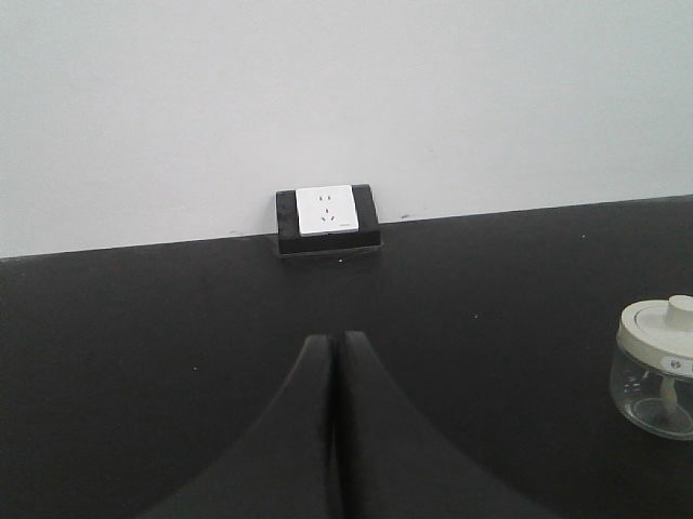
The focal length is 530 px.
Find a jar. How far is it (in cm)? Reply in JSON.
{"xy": [653, 356], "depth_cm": 36.4}
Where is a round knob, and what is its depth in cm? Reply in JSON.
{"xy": [679, 310], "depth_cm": 37.0}
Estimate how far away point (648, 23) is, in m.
0.773
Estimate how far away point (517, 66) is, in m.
0.776
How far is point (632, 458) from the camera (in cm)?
37.4
